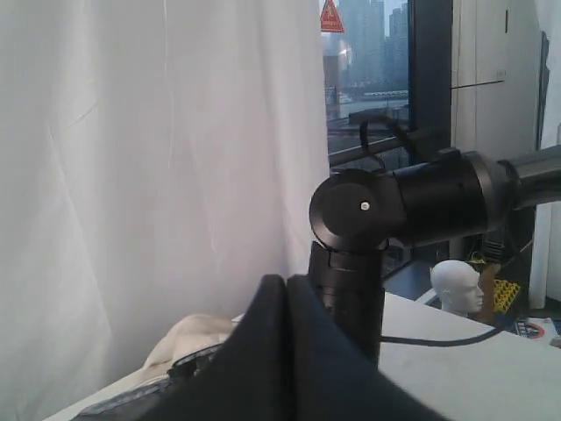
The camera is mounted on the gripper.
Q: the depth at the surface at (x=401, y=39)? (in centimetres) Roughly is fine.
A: About 217 centimetres
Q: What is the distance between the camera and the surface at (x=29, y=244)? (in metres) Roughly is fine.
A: About 0.66 metres
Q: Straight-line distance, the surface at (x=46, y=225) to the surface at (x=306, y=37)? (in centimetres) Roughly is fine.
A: About 57 centimetres
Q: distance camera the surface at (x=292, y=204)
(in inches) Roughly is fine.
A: About 36 inches
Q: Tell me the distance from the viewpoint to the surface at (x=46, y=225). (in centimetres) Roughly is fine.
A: About 67 centimetres
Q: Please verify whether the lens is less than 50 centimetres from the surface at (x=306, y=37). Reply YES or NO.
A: NO
